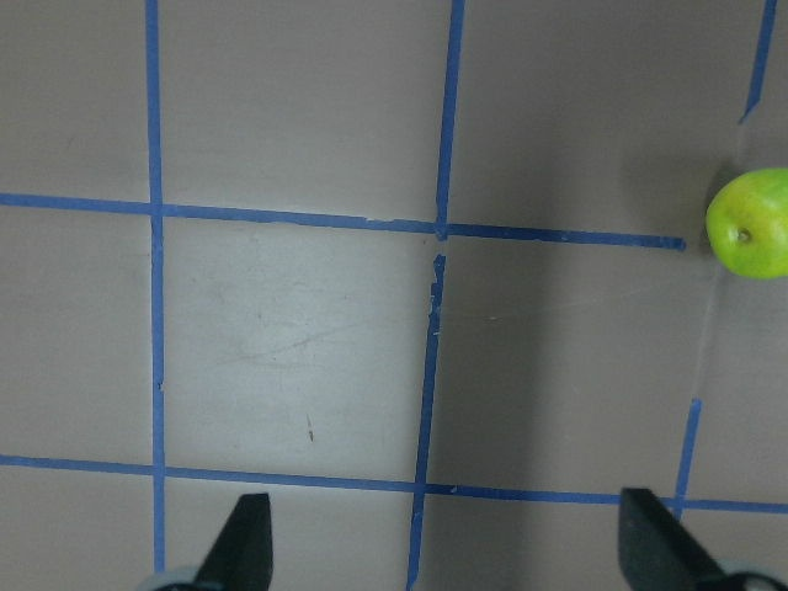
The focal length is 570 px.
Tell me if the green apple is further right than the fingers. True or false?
True.
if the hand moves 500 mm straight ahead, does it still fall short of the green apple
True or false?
False.
